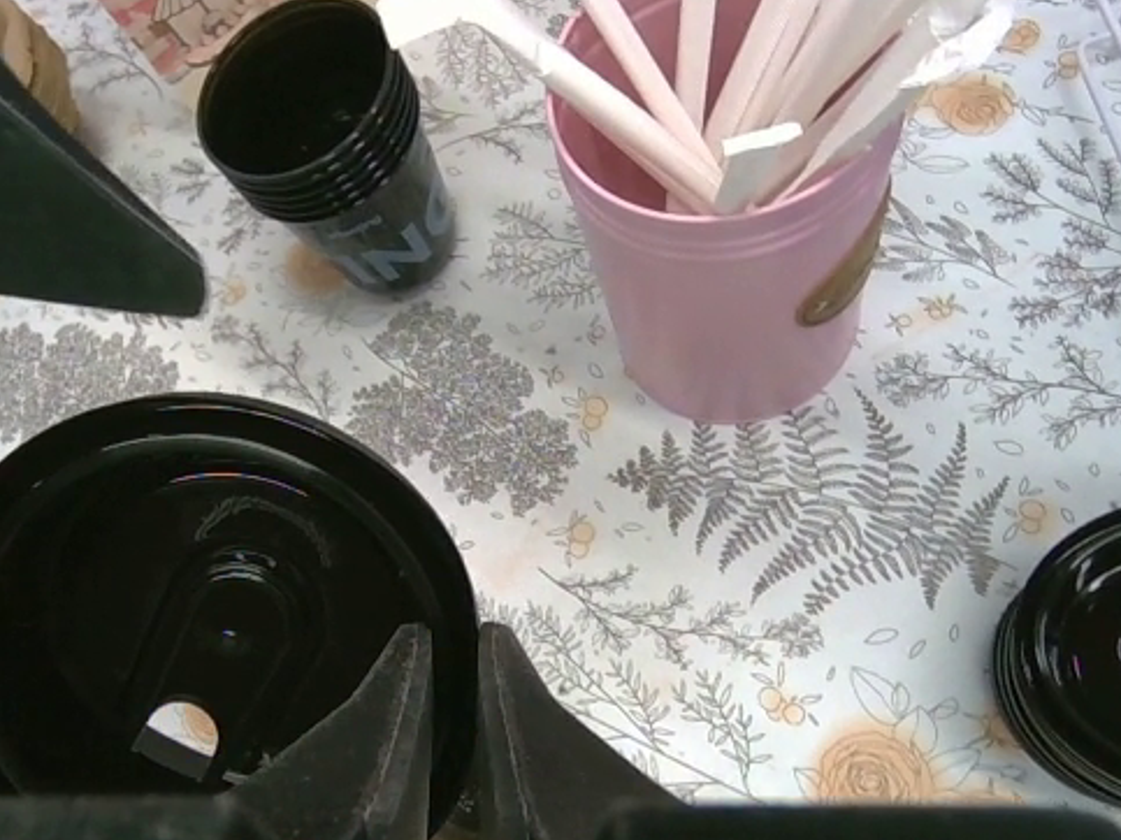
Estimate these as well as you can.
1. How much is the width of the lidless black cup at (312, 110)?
roughly 7.9cm
